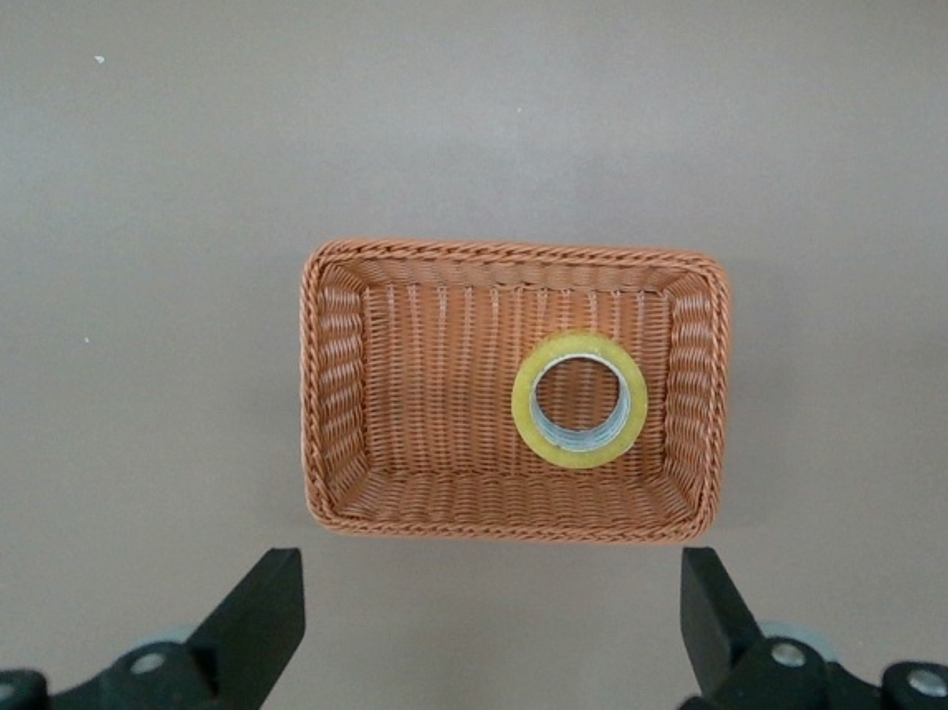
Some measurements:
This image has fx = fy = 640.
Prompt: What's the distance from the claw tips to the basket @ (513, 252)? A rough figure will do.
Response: about 36 cm

